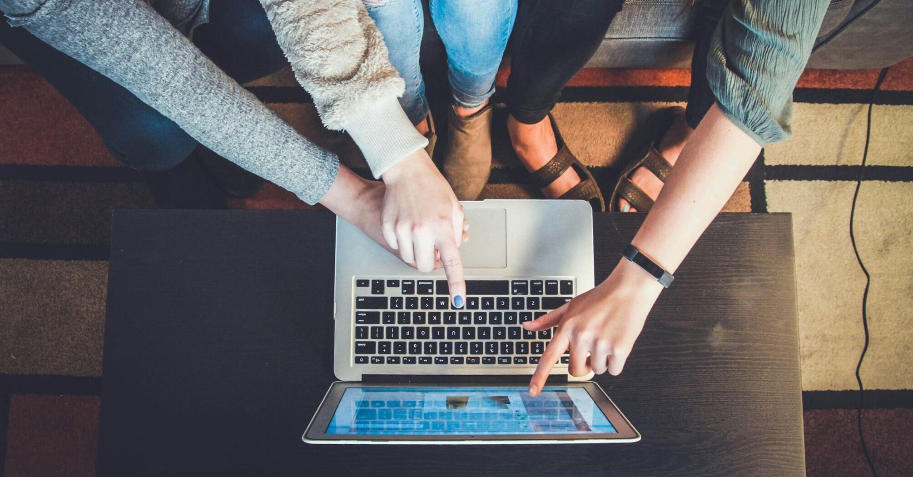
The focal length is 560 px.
[INFO] the cream ribbed cuff at (384, 134) camera depth: 61.7 centimeters
[INFO] the brown ankle boot at (468, 152) grip opening: 8.3 centimeters
[INFO] the laptop at (469, 343) distance from viewpoint: 65.3 centimeters
[INFO] object width the cream ribbed cuff at (384, 134): 7.4 centimeters
